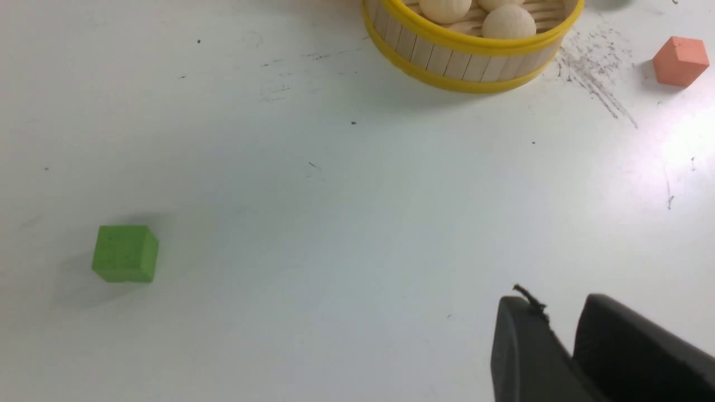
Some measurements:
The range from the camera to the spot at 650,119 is 0.527 m.
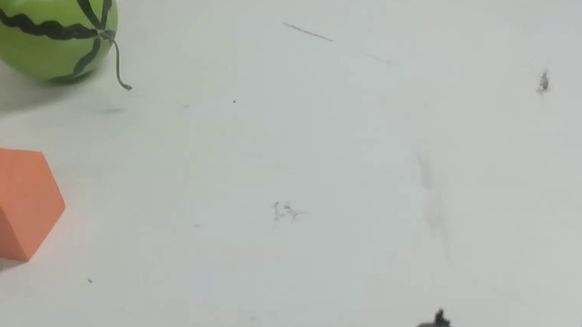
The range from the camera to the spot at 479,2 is 0.434 m.
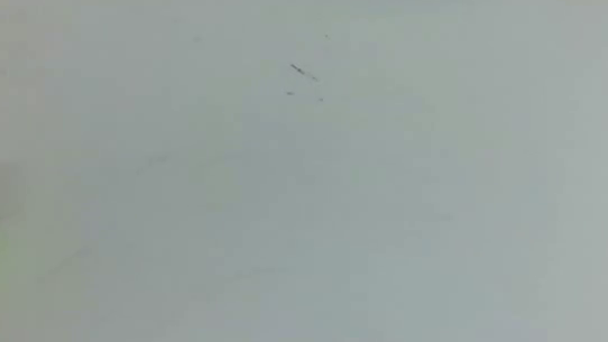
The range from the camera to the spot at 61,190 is 0.437 m.
